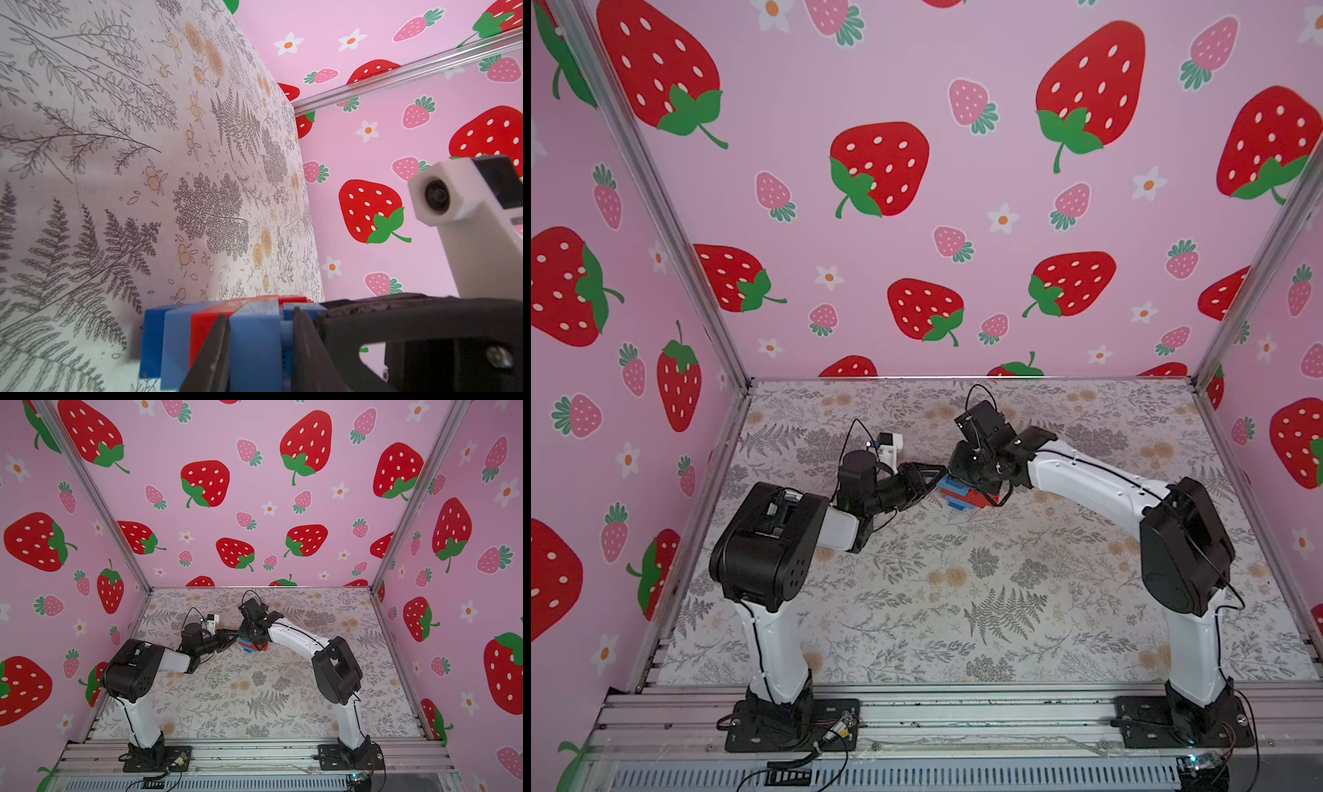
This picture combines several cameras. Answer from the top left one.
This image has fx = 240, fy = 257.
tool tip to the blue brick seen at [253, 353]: 0.7 inches
